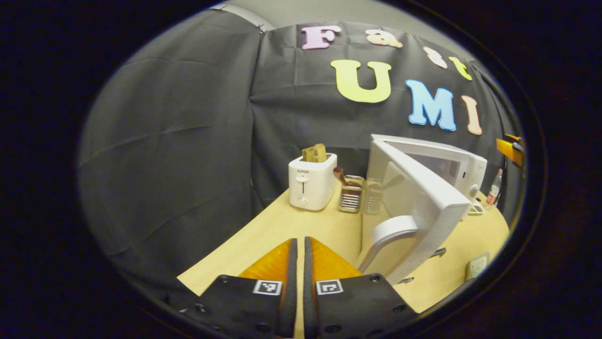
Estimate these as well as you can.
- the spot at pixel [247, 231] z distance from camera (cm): 37.0
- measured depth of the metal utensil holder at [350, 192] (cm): 47.2
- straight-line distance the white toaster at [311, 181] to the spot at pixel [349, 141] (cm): 43.9
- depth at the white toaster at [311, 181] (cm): 46.1
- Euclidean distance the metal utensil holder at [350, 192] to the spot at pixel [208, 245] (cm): 72.2
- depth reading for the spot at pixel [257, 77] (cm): 74.2
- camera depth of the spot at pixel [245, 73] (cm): 65.3
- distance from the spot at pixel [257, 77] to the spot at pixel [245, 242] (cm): 98.7
